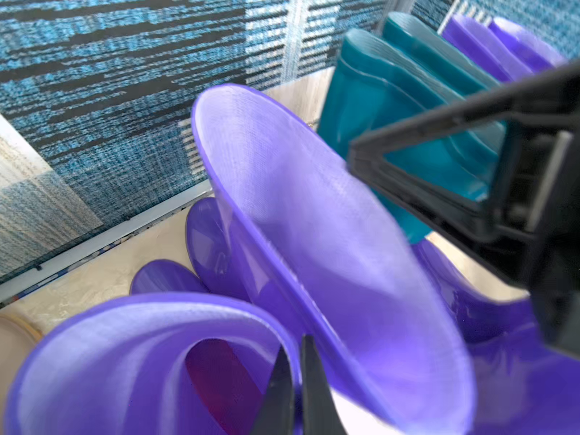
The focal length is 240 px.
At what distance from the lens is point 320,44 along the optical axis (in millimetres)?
403

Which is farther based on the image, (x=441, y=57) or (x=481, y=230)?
(x=441, y=57)

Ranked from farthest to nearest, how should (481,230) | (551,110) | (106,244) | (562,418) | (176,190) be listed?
(176,190) > (106,244) > (562,418) > (481,230) > (551,110)

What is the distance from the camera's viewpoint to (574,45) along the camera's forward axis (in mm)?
306

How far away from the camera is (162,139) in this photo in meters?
0.330

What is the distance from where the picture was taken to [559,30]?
0.310 metres

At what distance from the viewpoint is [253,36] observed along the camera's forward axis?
1.029 feet

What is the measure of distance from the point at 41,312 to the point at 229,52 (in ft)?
1.204

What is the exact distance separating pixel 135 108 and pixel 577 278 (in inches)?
14.12

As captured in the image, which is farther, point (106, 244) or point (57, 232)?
point (106, 244)

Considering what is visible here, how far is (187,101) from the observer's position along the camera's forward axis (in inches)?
12.42

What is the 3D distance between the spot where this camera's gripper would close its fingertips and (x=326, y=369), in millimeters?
21

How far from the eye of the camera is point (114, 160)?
30.4cm

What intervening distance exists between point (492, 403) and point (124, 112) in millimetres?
458

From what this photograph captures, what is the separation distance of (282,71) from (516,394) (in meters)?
0.457

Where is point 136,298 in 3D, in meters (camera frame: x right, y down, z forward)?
(-0.054, 0.027, 0.090)

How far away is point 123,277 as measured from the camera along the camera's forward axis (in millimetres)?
330

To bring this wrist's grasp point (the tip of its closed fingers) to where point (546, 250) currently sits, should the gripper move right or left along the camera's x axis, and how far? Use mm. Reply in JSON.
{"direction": "right", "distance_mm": 78}

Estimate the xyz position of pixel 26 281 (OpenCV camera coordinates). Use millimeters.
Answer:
(-325, 74, 318)

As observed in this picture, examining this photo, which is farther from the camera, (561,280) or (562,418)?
(562,418)

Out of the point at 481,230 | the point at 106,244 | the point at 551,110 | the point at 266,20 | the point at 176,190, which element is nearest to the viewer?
the point at 551,110

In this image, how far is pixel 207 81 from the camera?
1.032ft

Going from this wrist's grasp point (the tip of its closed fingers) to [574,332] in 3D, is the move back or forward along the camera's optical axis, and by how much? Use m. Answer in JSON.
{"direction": "back", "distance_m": 0.030}

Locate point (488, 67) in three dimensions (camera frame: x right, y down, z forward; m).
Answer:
(0.178, -0.125, 0.206)

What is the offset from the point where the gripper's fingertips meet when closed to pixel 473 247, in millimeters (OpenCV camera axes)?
(68, -37, -4)

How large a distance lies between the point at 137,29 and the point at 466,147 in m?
0.296

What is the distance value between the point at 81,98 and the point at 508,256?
0.341m
